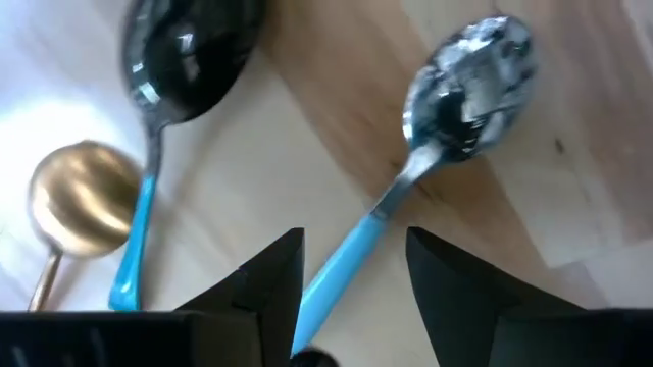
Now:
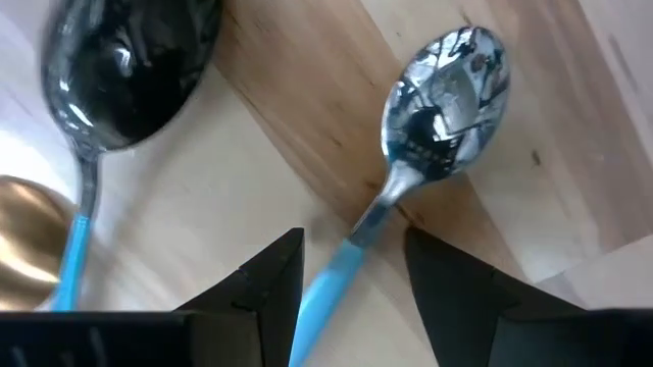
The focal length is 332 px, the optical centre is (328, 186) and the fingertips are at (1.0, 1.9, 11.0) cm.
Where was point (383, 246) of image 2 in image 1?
[404, 219]
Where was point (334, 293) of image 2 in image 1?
[353, 263]
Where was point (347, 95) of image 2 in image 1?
[376, 79]
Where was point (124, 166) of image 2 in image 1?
[184, 137]
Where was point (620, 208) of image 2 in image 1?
[646, 201]
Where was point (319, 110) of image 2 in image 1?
[351, 93]
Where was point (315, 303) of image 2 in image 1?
[334, 272]
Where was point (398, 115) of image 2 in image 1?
[424, 98]
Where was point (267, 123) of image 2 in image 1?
[304, 104]
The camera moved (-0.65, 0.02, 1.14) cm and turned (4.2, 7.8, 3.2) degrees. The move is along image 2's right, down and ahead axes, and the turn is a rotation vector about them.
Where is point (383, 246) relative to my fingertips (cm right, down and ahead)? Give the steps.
In image 1: (404, 219)
Lens distortion: small
Corrected for the turn = (404, 219) rotated by (-4.2, -7.8, -3.2) degrees = (360, 240)
Disparity in x = 360 - 383 = -23 px
Pixels from centre = 360 - 328 = 32 px
Depth = (focal length * move right - pixels from centre * move ahead) / disparity = (332 * (-0.65) - 32 * 1.14) / (-23) = (-215.8 - 36.48) / (-23) = -252.28 / (-23) = 11.0 cm
Right of the camera = (x - centre x) * depth / focal length = (383 - 328) * 11.0 / 332 = 1.8 cm
Down from the camera = (y - centre y) * depth / focal length = (246 - 186) * 11.0 / 332 = 2.0 cm
From the fingertips = (right, down, depth) - fingertips = (1.8, 2.0, 11.0) - (1.0, 1.9, 11.0) = (0.8, 0.1, 0.0) cm
Would closing now pinch that exact spot? yes
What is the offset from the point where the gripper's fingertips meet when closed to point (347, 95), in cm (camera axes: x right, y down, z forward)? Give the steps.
In image 1: (376, 79)
Lens distortion: small
Corrected for the turn = (376, 79) rotated by (-4.2, -7.8, -3.2) degrees = (325, 105)
Disparity in x = 325 - 347 = -22 px
Pixels from centre = 325 - 328 = -3 px
Depth = (focal length * move right - pixels from centre * move ahead) / disparity = (332 * (-0.65) - (-3) * 1.14) / (-22) = (-215.8 - (-3.42)) / (-22) = -212.38 / (-22) = 9.7 cm
Right of the camera = (x - centre x) * depth / focal length = (347 - 328) * 9.7 / 332 = 0.6 cm
Down from the camera = (y - centre y) * depth / focal length = (95 - 186) * 9.7 / 332 = -2.7 cm
From the fingertips = (right, down, depth) - fingertips = (0.6, -2.7, 9.7) - (1.0, 1.9, 11.0) = (-0.4, -4.6, -1.3) cm
Would closing now pinch that exact spot? no
